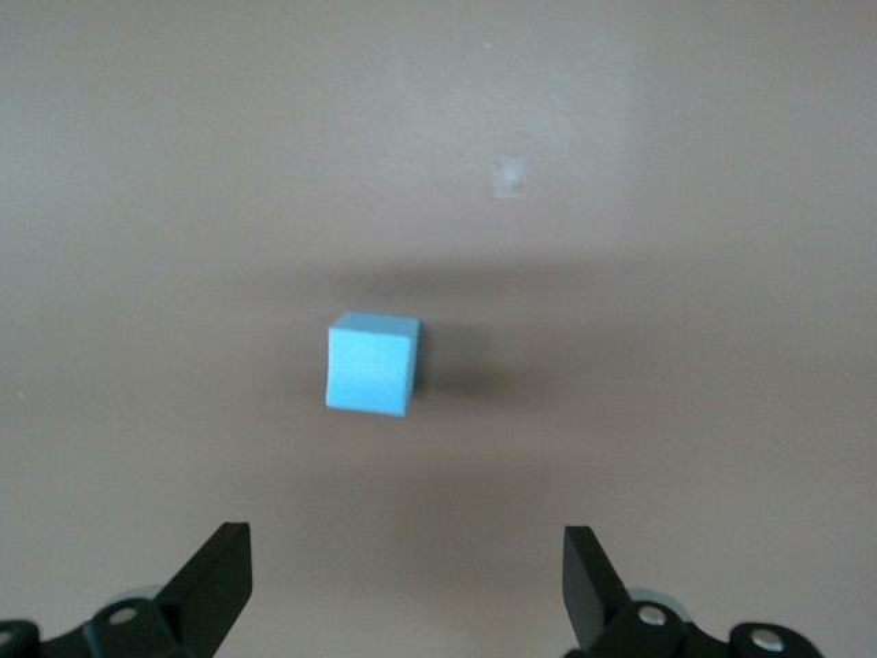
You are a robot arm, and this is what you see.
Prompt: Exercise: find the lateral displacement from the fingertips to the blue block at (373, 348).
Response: My estimate is 41 mm to the left.

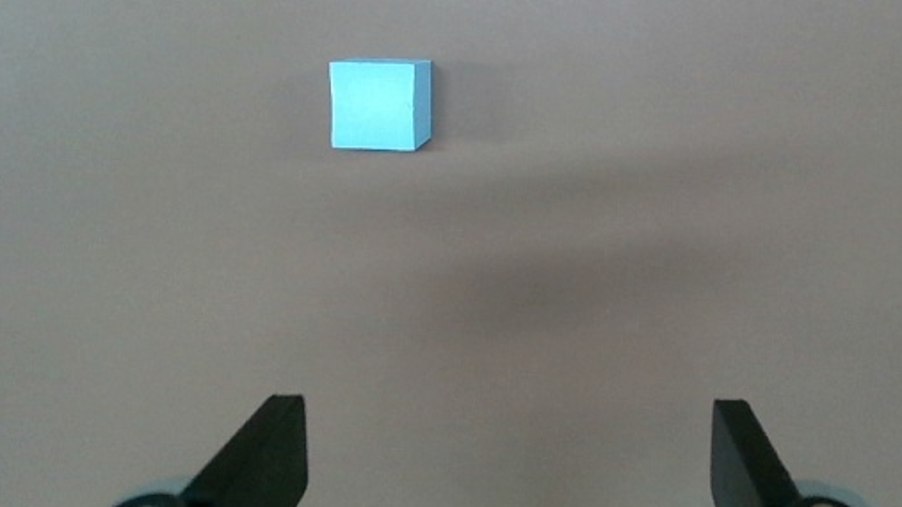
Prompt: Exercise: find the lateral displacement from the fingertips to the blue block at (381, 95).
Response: My estimate is 111 mm to the left.

